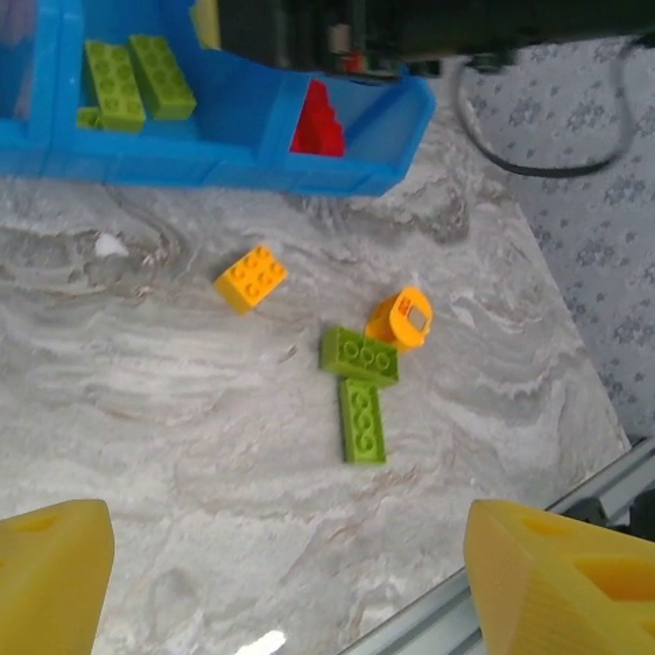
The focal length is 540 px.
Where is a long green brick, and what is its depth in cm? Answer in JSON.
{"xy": [112, 81], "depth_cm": 37.4}
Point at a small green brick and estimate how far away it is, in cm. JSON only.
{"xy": [167, 94], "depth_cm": 39.9}
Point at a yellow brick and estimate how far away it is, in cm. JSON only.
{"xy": [254, 276], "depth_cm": 38.7}
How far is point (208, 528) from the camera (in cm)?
32.0
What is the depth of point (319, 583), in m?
0.348
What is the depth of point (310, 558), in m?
0.350
